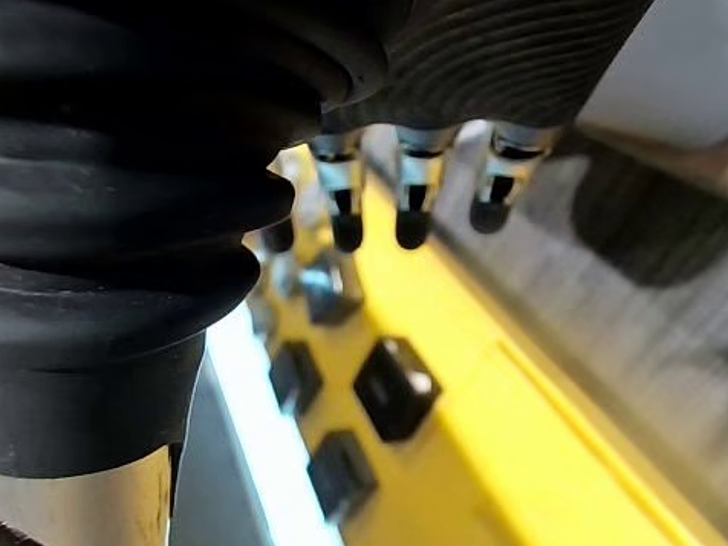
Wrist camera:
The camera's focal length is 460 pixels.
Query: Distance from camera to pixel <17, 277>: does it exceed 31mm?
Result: yes
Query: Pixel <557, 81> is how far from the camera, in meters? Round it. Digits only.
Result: 0.09
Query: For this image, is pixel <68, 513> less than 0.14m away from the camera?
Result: yes
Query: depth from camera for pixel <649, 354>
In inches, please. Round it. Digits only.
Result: 21
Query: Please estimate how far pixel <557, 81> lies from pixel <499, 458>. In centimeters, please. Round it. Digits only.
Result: 45
